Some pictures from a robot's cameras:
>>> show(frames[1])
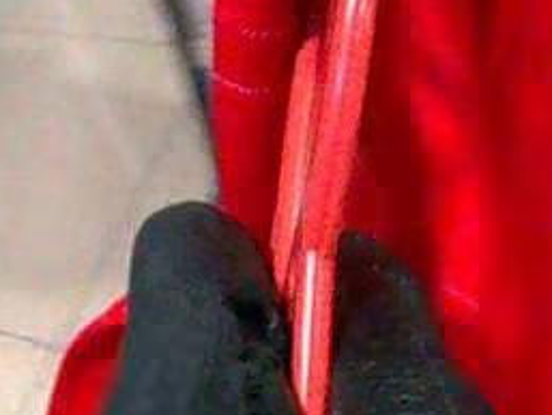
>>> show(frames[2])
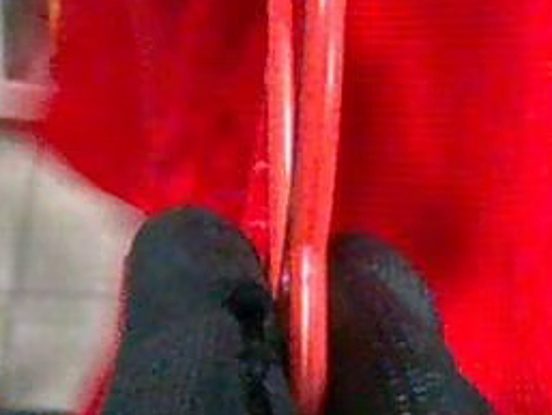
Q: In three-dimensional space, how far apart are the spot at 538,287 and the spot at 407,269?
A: My estimate is 1.3 in.
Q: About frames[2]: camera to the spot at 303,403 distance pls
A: Its depth is about 2.8 in.
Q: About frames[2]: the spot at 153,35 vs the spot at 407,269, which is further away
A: Farther: the spot at 153,35
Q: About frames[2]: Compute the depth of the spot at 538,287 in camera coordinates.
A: About 4.4 in from the camera.
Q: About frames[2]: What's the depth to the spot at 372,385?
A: It's roughly 2.7 in from the lens.
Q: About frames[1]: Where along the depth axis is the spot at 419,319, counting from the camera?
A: Estimated at 2.9 in.
